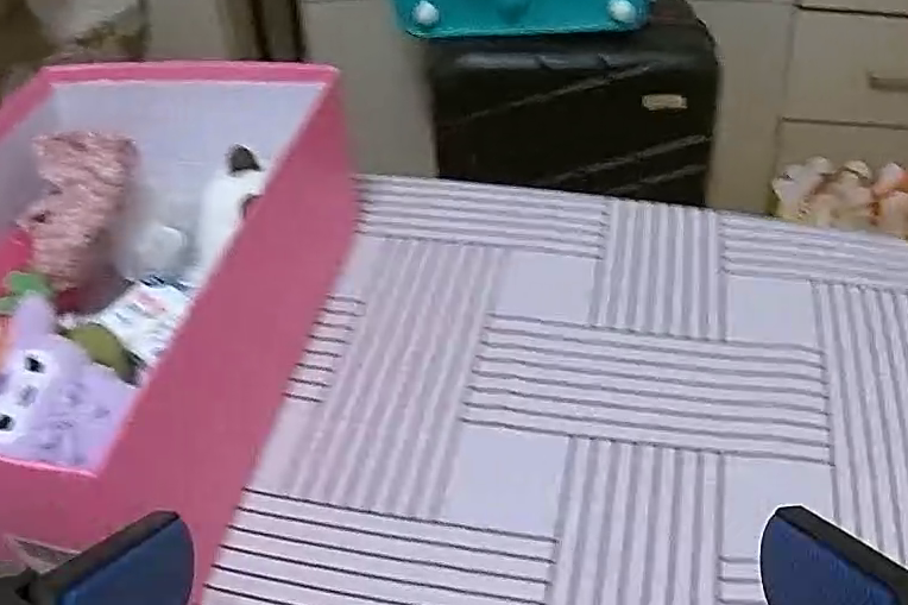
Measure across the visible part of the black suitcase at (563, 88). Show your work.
Physical size ≈ 34.3 cm
Endpoints: (424, 74), (717, 105)
Size in pixels = √((717 − 424)² + (105 − 74)²) = 295 px
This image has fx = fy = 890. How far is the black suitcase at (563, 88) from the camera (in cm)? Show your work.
Depth = focal length × physical size / size in pixels = 890 × 34.3 / 295 = 103.5 cm
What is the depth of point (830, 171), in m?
1.260
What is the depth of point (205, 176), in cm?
51.4
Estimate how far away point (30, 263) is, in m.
0.452
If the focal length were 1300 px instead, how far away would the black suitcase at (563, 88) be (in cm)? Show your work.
Depth = focal length × physical size / size in pixels = 1300 × 34.3 / 295 = 151.2 cm
